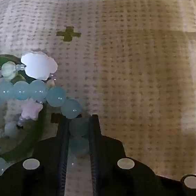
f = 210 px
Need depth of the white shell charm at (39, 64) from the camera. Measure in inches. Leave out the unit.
5.0
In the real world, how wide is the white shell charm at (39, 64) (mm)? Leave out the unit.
23
